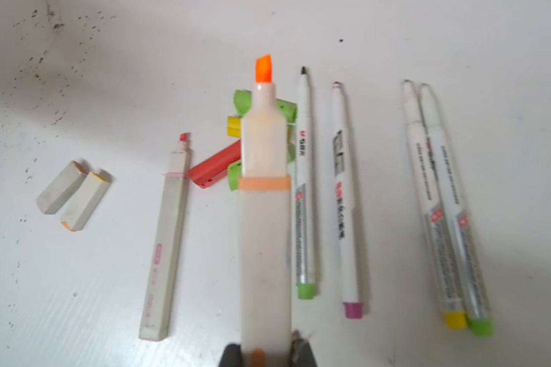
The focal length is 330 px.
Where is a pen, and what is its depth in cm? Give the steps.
Location: (340, 133)
Opposite edges: (336, 82), (353, 318)
Size in pixels = sqrt((353 - 336)^2 + (318 - 82)^2) = 237 px
Physical size ≈ 13.0 cm
Distance = focal length * physical size / size in pixels = 330 * 13.0 / 237 = 18.1 cm
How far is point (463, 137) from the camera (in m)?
0.19
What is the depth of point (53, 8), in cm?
29.1
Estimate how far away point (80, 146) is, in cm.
24.7
